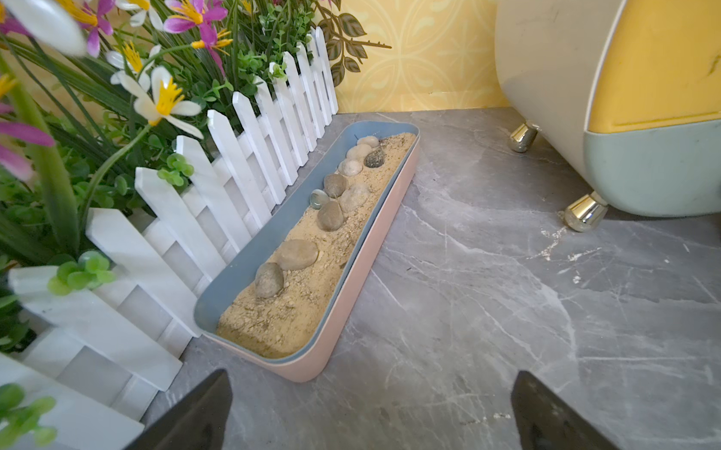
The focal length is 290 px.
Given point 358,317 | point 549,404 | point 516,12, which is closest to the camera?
point 549,404

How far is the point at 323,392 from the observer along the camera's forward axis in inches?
7.36

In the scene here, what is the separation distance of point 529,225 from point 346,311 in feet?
0.581

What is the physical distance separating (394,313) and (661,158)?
195 millimetres

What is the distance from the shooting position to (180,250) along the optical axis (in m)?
0.214

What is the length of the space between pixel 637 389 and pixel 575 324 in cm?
4.1

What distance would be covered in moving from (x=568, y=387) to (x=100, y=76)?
0.336 m

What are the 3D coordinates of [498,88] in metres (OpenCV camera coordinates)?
(0.209, -0.194, 0.430)

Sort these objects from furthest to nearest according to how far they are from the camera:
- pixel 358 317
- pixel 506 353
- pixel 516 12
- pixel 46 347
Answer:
pixel 516 12 > pixel 358 317 > pixel 506 353 > pixel 46 347

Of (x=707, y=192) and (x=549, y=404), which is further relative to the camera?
(x=707, y=192)

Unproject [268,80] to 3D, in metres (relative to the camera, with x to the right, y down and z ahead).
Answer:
(-0.095, -0.140, 0.298)

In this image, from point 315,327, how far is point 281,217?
0.344 ft

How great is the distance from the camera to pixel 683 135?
16.3 centimetres

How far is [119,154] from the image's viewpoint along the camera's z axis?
0.144 m

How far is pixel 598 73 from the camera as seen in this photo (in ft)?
0.502

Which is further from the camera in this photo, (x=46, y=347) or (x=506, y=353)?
(x=506, y=353)

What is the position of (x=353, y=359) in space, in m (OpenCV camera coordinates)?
(-0.005, 0.086, 0.198)

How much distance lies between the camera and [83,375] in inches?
6.28

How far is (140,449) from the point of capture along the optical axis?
0.066 metres

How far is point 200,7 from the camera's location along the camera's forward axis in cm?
17.3

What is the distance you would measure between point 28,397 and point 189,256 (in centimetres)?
10.3

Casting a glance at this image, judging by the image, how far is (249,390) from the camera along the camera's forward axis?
0.195 metres
